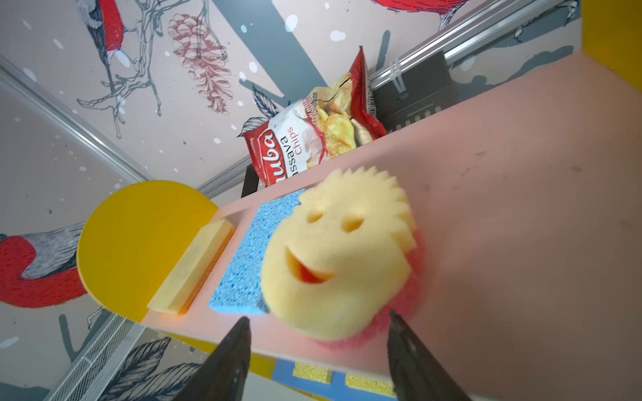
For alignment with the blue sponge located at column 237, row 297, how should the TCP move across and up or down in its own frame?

Left by 0.070 m, then down by 0.067 m

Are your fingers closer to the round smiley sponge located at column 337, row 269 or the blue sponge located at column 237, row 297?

The round smiley sponge

